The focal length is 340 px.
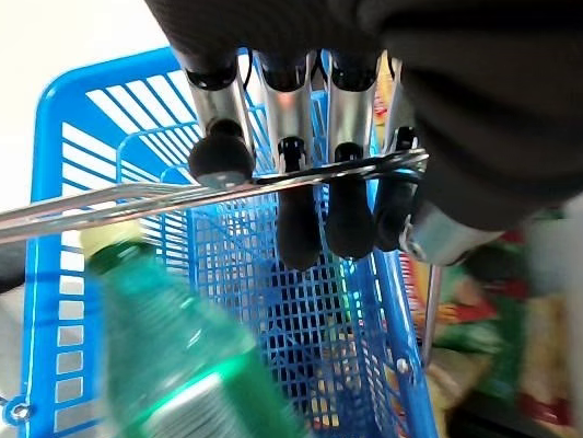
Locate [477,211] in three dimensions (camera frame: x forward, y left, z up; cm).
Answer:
(7.4, -4.0, 0.1)

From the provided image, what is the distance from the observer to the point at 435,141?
65mm

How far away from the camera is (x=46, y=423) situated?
0.198m

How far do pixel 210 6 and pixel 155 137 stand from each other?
29.4 centimetres

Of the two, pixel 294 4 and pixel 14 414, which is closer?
pixel 294 4

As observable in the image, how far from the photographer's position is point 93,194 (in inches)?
5.19

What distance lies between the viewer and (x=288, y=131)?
13.0 cm

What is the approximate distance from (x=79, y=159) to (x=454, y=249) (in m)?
0.347

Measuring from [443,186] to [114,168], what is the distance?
0.347m

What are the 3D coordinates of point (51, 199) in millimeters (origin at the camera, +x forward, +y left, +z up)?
(132, 91, 7)

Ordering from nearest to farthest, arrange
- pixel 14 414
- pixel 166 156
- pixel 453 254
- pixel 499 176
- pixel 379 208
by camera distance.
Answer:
pixel 499 176, pixel 453 254, pixel 379 208, pixel 14 414, pixel 166 156

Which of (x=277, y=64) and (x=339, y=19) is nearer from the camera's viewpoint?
(x=339, y=19)

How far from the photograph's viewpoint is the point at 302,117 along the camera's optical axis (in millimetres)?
127

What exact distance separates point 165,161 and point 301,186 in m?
0.281

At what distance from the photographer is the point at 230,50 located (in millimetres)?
86

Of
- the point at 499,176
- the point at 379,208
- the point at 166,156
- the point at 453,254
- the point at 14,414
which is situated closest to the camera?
the point at 499,176

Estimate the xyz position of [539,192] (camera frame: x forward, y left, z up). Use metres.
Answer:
(0.061, -0.044, 0.005)

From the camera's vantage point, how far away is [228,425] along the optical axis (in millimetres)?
95

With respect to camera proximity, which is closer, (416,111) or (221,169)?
(416,111)

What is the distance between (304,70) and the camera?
0.112 m

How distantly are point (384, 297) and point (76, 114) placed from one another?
10.66 inches

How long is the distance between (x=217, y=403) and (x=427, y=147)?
0.087 metres

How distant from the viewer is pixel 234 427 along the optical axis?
9.5cm
